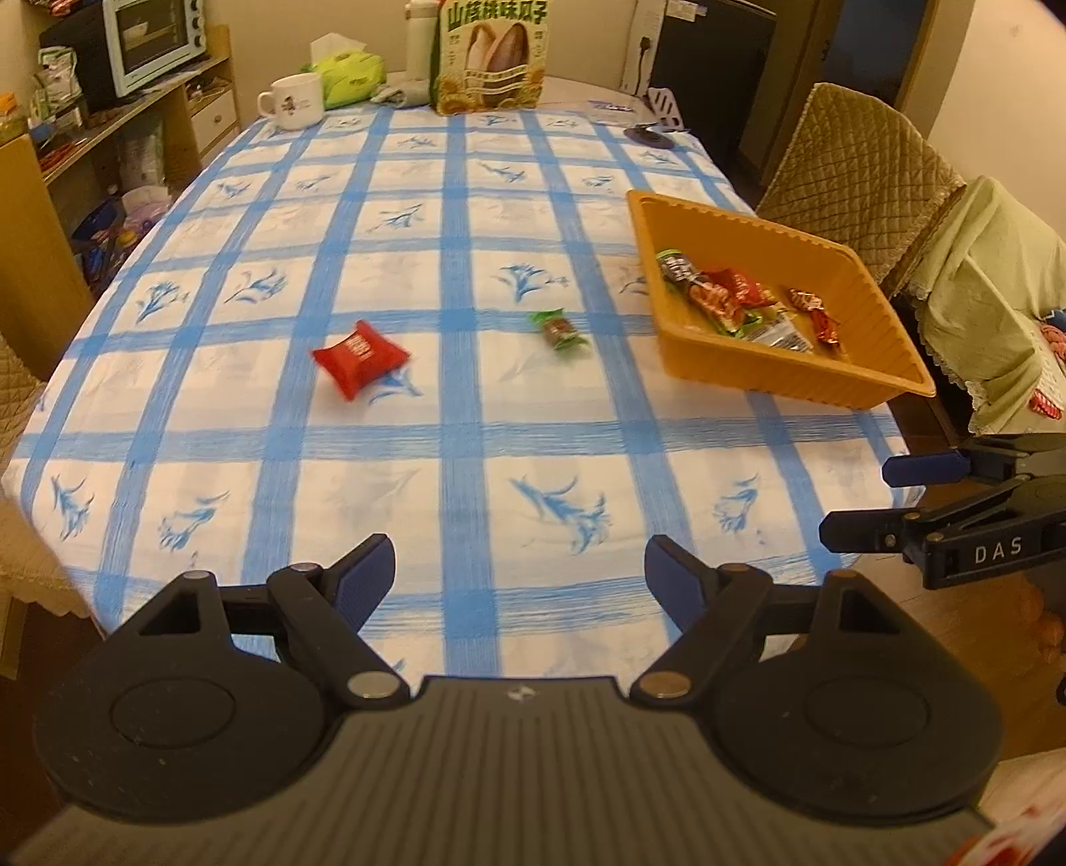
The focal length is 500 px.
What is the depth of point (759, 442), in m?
0.345
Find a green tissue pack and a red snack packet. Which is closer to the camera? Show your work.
Green tissue pack: at (344, 70), depth ~ 67.4 cm
Red snack packet: at (360, 358), depth ~ 32.0 cm
Depths: 32.0 < 67.4
Answer: red snack packet
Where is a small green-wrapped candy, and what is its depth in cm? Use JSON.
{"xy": [559, 328], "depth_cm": 37.4}
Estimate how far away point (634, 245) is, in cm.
48.6
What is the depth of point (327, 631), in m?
0.071
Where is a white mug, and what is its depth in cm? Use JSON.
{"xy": [291, 100], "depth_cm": 59.4}
